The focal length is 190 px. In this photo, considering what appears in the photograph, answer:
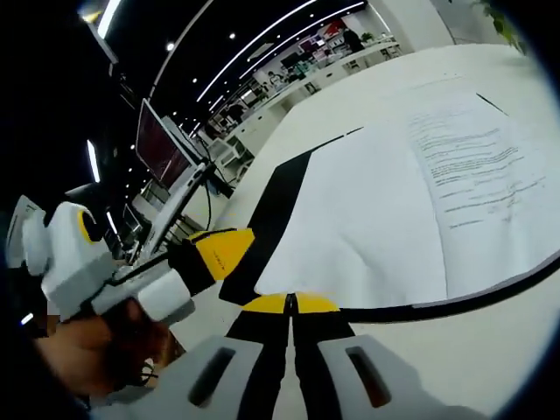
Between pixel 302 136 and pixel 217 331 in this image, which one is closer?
pixel 217 331

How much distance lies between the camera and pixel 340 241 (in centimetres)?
18.0

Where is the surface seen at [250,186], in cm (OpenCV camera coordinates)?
(-9.6, -7.5, 48.1)

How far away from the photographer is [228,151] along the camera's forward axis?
9.719 feet

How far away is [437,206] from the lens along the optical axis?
0.121 metres

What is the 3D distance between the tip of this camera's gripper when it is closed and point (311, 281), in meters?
0.052

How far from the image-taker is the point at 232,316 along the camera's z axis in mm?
214

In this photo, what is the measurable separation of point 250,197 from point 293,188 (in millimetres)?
145

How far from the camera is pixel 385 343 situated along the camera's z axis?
0.096 metres

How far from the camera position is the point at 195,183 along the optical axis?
391 mm

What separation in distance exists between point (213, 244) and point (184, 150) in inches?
14.18

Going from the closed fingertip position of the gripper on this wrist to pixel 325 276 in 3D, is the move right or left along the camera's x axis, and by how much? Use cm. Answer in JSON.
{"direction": "right", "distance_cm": 3.2}

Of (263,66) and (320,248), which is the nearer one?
(320,248)

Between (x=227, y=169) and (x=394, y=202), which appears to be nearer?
(x=394, y=202)

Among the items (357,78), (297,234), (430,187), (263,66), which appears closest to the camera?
(430,187)

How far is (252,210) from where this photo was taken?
0.376 meters

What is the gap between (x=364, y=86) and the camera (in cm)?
47.3

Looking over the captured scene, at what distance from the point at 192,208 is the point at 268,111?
1616mm

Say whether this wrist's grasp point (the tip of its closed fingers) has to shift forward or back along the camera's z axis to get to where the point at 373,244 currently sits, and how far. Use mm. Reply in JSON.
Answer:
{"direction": "forward", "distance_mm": 24}

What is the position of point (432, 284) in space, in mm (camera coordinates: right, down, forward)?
(101, 49, 92)

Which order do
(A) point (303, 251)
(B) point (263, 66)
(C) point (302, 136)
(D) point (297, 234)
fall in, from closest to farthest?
(A) point (303, 251), (D) point (297, 234), (C) point (302, 136), (B) point (263, 66)

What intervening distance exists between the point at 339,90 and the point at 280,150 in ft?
1.345

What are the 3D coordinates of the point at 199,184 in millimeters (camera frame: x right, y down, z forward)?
(-217, -76, 416)

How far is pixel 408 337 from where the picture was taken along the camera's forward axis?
0.287 feet

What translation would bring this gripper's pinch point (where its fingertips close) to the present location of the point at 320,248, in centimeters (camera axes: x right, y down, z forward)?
(3.2, -2.6, 6.7)

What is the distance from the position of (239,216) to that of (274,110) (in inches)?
96.51

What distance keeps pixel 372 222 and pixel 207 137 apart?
561.2 centimetres
